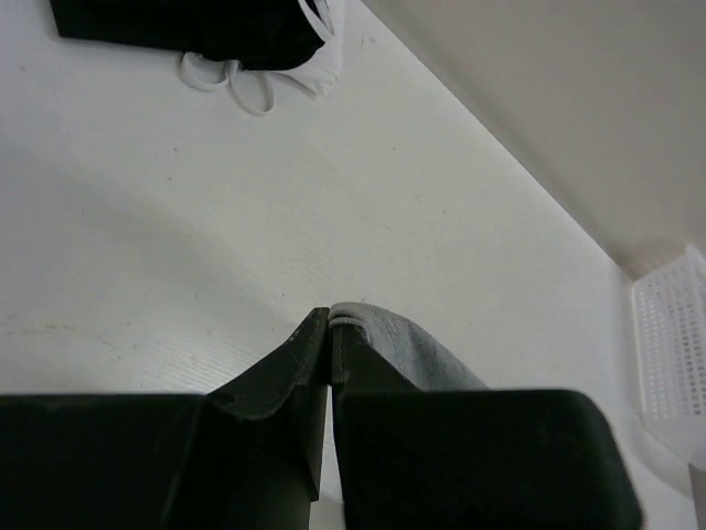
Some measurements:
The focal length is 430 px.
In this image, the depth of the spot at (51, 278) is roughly 24.4 cm.
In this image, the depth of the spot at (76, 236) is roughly 25.8 cm.
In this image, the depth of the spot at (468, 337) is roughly 45.1 cm.
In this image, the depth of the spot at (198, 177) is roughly 31.8 cm.
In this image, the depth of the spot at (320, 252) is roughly 36.7 cm.
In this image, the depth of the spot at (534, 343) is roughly 52.4 cm.
